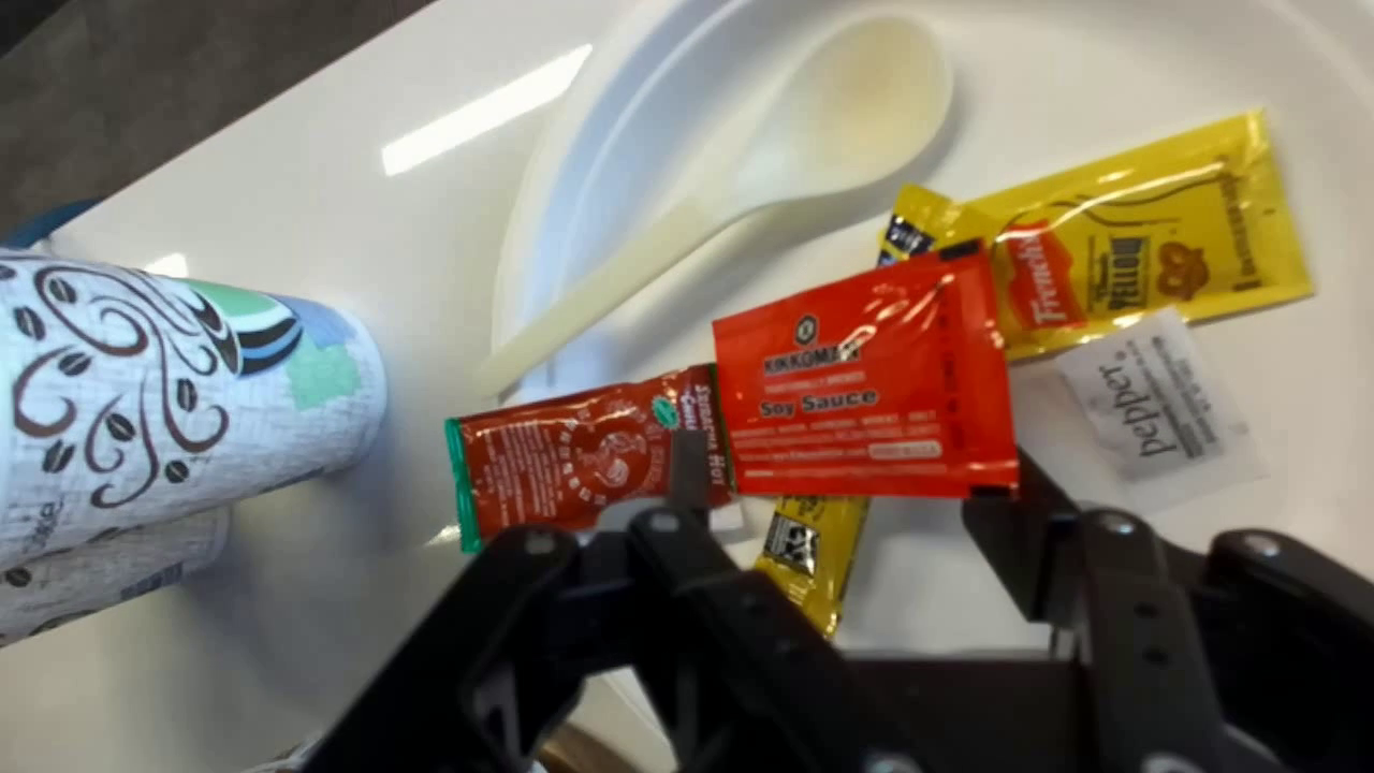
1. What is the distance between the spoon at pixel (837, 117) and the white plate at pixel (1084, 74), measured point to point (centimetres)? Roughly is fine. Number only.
5
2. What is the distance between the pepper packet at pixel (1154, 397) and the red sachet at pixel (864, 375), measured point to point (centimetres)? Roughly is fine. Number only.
6
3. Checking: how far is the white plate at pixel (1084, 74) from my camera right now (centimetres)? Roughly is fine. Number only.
17
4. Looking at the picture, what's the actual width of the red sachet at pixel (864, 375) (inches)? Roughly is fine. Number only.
2
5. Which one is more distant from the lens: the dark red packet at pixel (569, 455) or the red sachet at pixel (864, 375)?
dark red packet
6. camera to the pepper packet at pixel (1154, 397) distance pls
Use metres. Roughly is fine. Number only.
0.16
